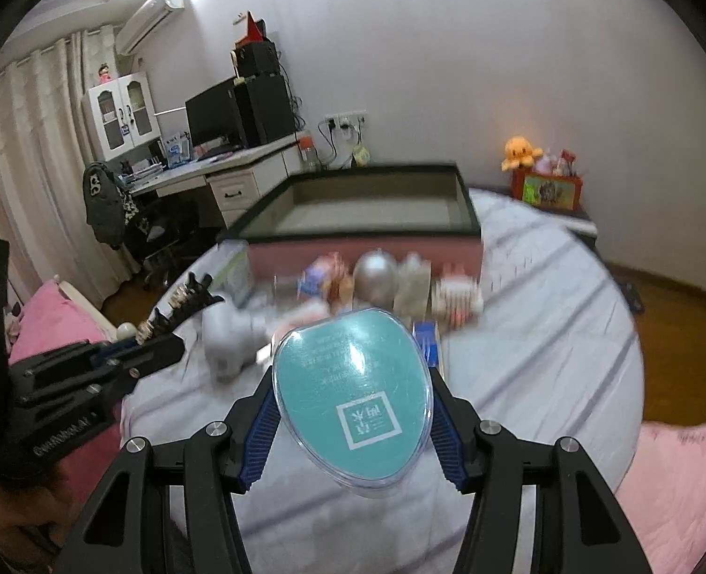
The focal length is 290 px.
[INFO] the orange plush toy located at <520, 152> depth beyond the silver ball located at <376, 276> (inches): 29.8
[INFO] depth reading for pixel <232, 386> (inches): 8.0
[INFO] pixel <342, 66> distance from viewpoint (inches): 46.6
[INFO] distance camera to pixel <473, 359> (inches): 7.6
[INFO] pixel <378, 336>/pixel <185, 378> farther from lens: pixel <185, 378>
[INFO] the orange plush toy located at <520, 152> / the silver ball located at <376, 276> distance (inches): 46.5
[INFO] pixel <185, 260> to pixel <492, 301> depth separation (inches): 66.0
